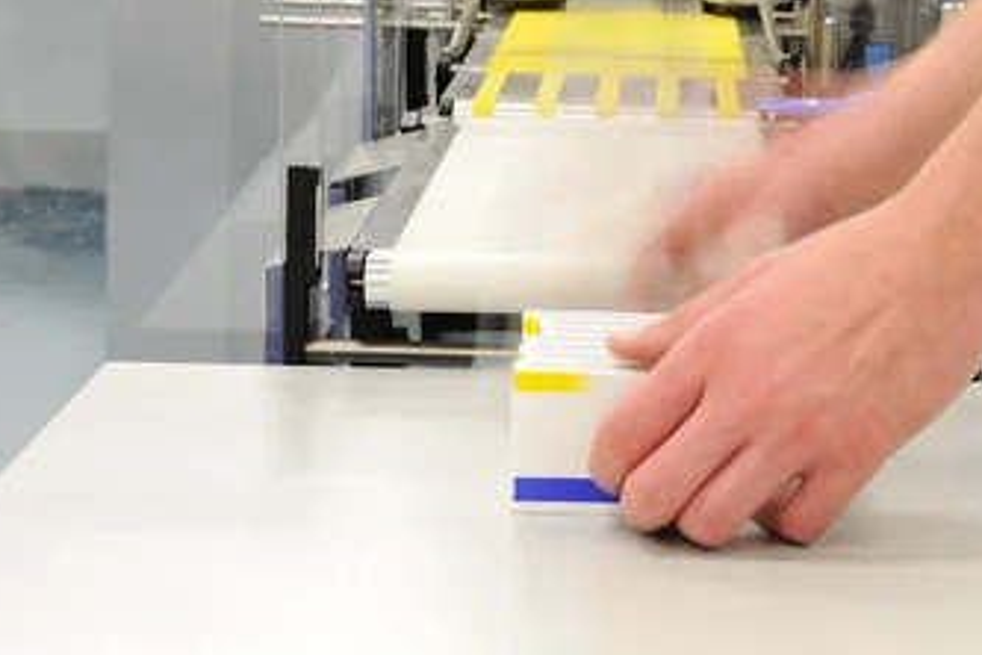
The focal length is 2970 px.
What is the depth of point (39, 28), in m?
2.16
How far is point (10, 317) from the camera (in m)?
2.17
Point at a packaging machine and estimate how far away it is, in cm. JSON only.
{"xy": [582, 78], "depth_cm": 222.6}
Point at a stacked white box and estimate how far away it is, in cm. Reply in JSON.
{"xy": [564, 408], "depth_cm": 149.0}
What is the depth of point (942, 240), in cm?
138.8
